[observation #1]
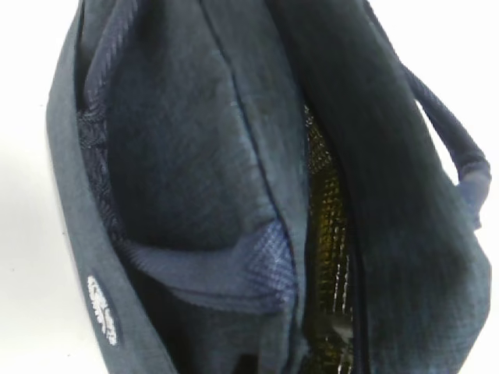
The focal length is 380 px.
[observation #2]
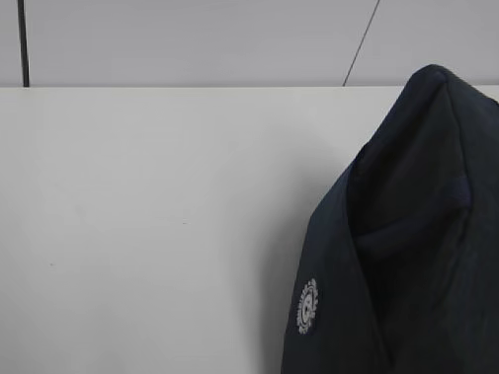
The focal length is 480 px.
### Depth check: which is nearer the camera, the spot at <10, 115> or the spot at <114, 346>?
the spot at <114, 346>

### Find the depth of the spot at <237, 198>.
approximately 36.1 centimeters

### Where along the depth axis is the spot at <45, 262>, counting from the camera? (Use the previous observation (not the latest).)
approximately 25.9 centimeters

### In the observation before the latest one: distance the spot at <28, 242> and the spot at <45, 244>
approximately 1.0 centimeters

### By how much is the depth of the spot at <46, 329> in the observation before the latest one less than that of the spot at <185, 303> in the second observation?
4.8 centimeters

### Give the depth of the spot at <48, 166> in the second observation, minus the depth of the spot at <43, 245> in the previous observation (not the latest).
7.9 centimeters

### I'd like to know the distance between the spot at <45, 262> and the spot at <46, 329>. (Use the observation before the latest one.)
approximately 4.4 centimeters

